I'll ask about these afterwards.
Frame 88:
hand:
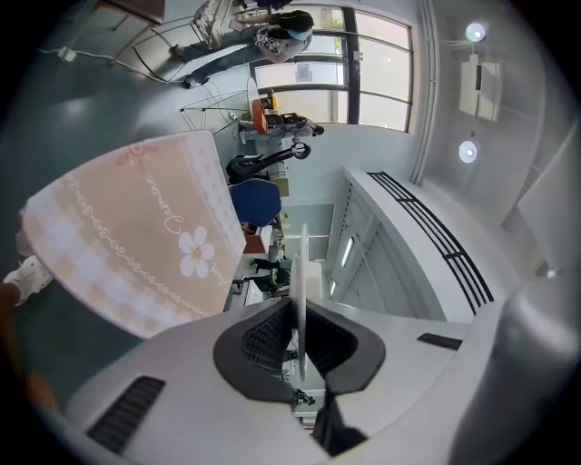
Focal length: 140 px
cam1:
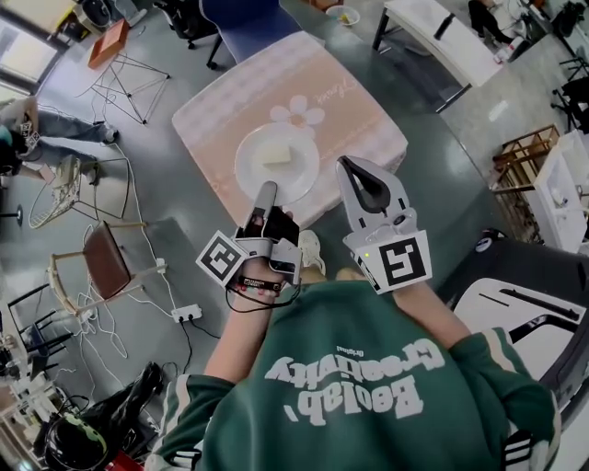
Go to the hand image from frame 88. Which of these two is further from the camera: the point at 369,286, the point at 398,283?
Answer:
The point at 369,286.
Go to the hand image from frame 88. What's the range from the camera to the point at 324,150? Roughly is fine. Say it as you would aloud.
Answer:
Three hundred twenty-six centimetres.
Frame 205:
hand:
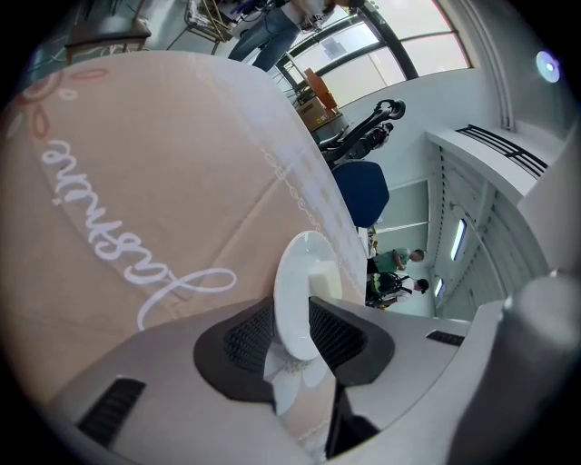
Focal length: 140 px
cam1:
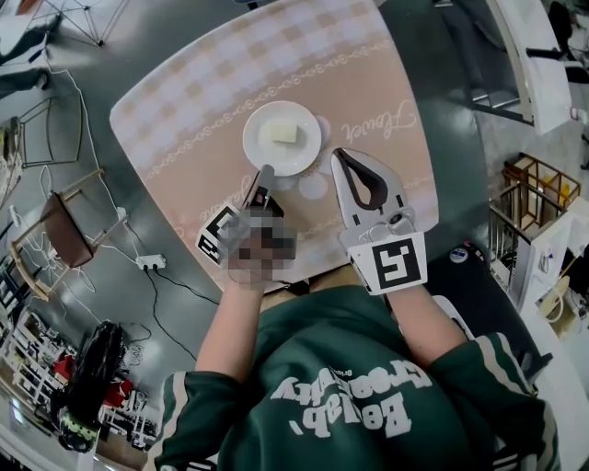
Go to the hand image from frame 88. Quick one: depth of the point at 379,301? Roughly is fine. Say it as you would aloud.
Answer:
Two hundred thirty-seven centimetres.
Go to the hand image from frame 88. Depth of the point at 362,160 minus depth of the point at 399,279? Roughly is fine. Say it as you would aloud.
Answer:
One hundred fifty-three centimetres.
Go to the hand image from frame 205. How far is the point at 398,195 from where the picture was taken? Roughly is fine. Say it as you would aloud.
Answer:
Three hundred seventeen centimetres.
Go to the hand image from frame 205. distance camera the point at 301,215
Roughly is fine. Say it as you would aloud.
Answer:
Eighteen centimetres.
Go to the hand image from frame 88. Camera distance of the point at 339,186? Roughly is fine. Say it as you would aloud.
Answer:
Three hundred ninety-four centimetres.
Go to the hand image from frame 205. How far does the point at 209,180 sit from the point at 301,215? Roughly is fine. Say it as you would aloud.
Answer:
Twelve centimetres.
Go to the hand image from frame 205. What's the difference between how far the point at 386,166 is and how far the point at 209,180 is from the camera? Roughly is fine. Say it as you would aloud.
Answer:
Two hundred sixty-eight centimetres.
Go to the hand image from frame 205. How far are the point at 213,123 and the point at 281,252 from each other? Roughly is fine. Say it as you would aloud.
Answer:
Fourteen centimetres.
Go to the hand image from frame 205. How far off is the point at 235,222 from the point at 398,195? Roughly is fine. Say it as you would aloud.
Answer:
Four hundred forty centimetres.
